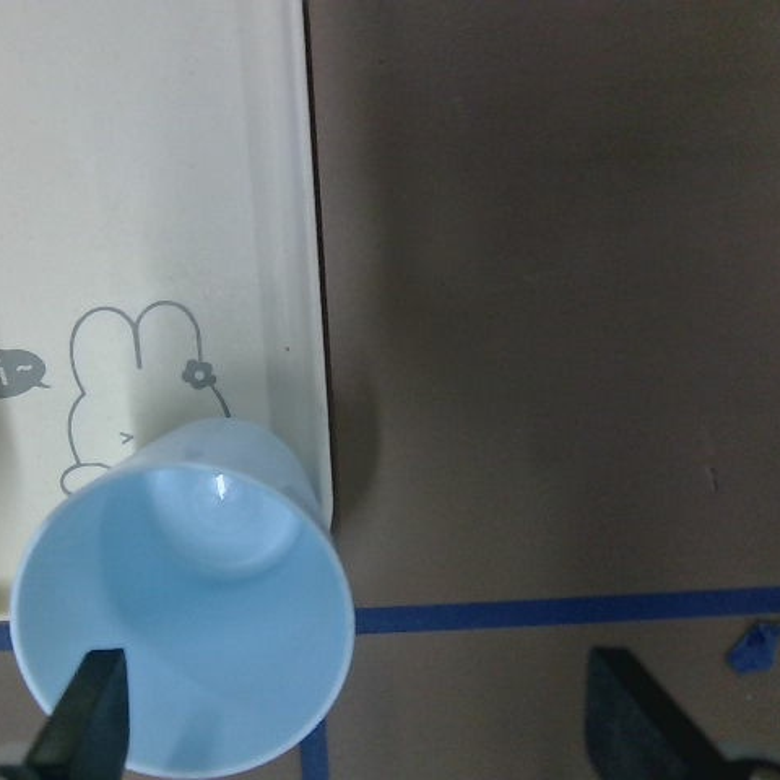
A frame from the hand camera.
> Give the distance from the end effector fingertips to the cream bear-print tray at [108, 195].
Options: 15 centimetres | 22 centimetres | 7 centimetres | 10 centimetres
15 centimetres
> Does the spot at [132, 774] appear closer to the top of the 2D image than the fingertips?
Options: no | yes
no
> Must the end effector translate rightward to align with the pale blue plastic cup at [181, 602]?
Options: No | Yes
No
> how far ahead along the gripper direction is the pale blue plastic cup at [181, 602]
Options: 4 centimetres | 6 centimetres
6 centimetres
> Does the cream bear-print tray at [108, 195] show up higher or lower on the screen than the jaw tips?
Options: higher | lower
higher
